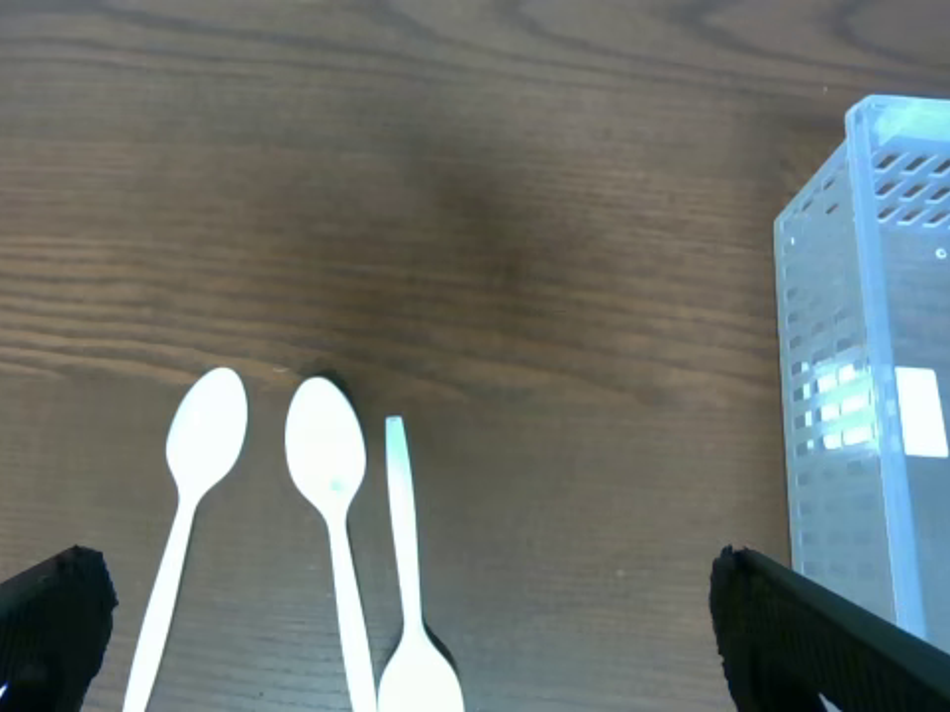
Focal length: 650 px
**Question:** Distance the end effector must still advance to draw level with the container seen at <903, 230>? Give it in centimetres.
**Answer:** 27.0 centimetres

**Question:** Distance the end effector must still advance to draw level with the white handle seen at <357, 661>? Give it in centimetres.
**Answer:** 13.1 centimetres

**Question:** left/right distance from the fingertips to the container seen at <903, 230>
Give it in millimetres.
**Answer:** 271 millimetres right

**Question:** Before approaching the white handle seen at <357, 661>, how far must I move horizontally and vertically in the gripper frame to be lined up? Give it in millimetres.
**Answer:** 21 millimetres left; 182 millimetres down

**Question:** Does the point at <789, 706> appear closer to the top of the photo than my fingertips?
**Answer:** no

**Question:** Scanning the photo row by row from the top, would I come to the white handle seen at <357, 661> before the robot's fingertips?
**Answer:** no

